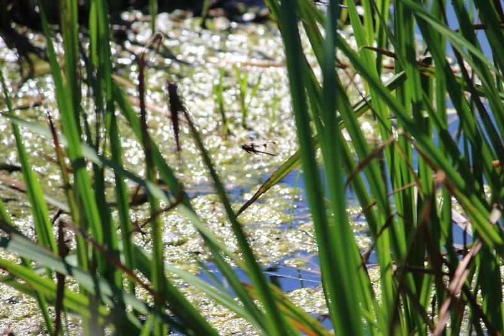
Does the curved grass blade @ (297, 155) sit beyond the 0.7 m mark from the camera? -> yes
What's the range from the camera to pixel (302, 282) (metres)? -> The camera is 1.433 m from pixel (302, 282).
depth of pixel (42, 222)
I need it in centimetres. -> It's about 110.0 cm away.
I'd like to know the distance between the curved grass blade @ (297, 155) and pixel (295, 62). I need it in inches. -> I'd say 10.2 in.
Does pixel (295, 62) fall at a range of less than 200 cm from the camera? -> yes
